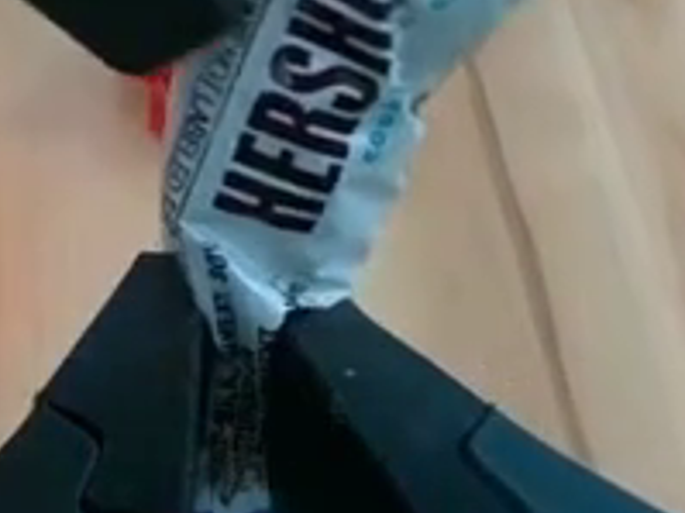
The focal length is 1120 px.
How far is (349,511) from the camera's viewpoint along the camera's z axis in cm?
7.9

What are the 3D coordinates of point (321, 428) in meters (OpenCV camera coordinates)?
(-0.002, 0.012, 0.083)

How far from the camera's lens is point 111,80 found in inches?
16.46

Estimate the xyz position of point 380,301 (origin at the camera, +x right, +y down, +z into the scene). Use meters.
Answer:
(0.011, 0.014, 0.389)

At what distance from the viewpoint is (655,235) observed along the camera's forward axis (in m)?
0.396

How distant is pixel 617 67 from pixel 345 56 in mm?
345

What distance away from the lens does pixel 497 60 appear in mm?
419

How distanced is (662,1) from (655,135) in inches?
2.16

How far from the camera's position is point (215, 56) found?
88 millimetres

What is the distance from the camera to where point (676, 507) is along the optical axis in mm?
367

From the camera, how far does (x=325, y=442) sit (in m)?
0.083

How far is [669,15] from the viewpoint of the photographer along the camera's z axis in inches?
16.65

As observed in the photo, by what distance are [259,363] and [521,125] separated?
32.4 centimetres

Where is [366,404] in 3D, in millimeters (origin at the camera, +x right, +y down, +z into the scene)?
(1, 10, 79)

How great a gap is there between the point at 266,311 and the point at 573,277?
0.307 m

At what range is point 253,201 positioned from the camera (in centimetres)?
9.4
